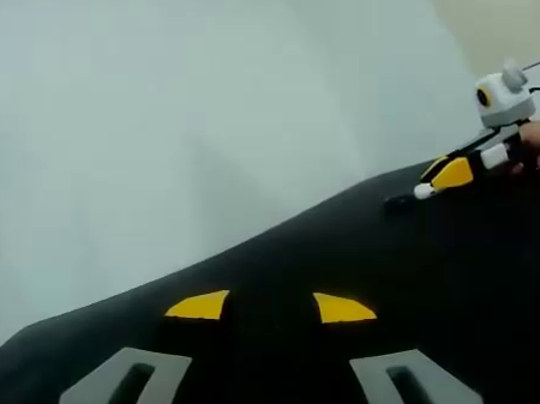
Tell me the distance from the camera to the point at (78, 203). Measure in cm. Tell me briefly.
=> Looks like 47.4 centimetres.
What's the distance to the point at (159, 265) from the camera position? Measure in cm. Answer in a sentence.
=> I'd say 56.7 centimetres.
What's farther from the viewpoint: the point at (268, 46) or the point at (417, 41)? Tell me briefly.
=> The point at (268, 46), by depth.
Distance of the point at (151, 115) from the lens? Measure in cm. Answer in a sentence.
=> I'd say 58.1 centimetres.
